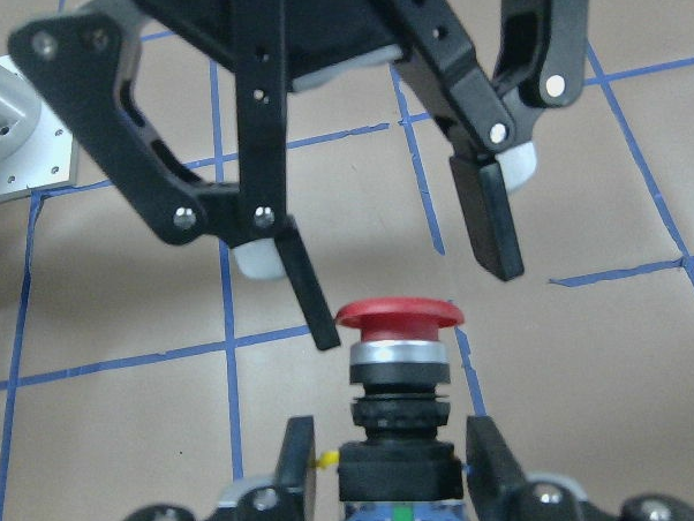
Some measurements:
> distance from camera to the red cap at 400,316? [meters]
0.154 meters
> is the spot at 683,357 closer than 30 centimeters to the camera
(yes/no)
No
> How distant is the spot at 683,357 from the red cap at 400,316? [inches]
18.4 inches
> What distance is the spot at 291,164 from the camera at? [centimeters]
65.6 centimeters
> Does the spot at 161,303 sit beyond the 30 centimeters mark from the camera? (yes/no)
Yes
